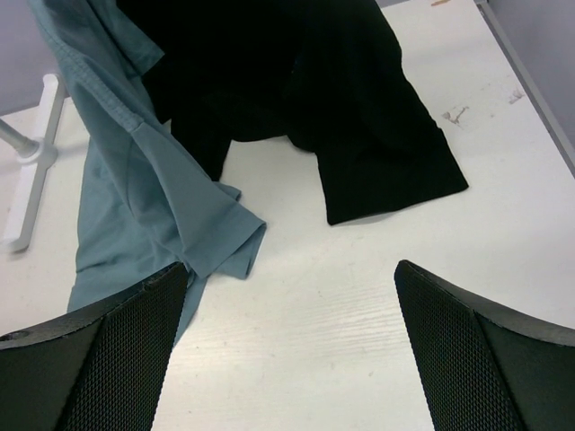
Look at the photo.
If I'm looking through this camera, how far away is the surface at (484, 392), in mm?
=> 81 mm.
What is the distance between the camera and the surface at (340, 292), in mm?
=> Somewhere near 402 mm.
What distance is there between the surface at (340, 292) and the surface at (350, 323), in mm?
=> It's about 37 mm.
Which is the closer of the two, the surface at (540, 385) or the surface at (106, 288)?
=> That's the surface at (540, 385).
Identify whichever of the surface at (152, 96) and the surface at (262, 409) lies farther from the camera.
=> The surface at (152, 96).
